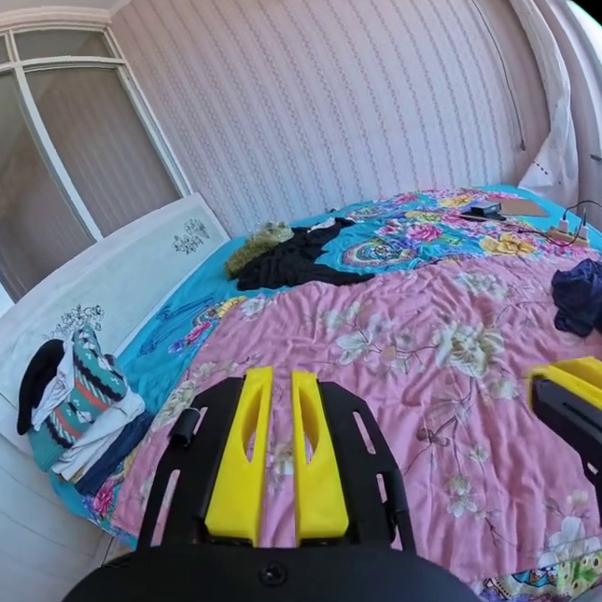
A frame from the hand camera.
[INFO] camera-nearest of pixel (x=108, y=397) and pixel (x=245, y=177): pixel (x=108, y=397)
[INFO] lens-to-pixel (x=334, y=187) distance (meters): 1.93
[INFO] estimated depth of pixel (x=430, y=270) (meters): 0.84
[INFO] pixel (x=187, y=237) distance from lens (meters): 1.78
[INFO] pixel (x=346, y=211)–pixel (x=187, y=237) distance (meters): 1.13
[INFO] point-to-point distance pixel (x=353, y=364)–pixel (x=430, y=270) (meters): 0.48
[INFO] distance from pixel (x=108, y=397) to pixel (x=334, y=187) (meters): 1.93
[INFO] shallower of pixel (x=353, y=364) and pixel (x=346, y=211): pixel (x=353, y=364)
